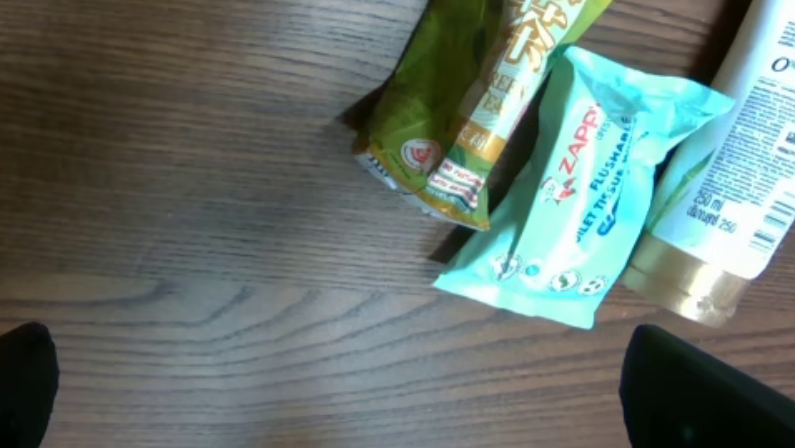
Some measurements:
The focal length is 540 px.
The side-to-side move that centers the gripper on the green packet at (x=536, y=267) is 8.9 centimetres to the right.
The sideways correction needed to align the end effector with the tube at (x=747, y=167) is 16.7 centimetres to the right.
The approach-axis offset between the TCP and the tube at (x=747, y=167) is 12.0 centimetres.
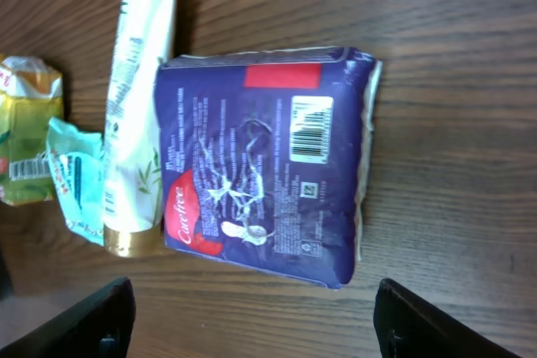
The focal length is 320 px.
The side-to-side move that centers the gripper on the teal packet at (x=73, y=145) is 16.1 centimetres to the left.
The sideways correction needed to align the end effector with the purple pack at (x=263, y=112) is 0.5 centimetres to the right.
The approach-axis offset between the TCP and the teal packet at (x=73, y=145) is 19.8 centimetres.
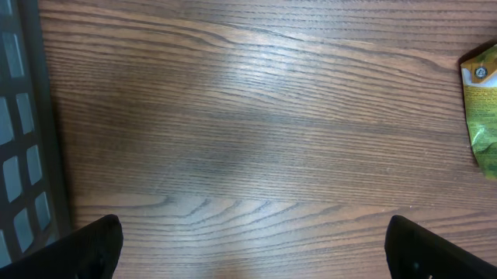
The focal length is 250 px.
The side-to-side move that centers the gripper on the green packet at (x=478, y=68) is 21.2 centimetres to the right.
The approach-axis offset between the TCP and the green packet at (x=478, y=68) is 16.6 centimetres.
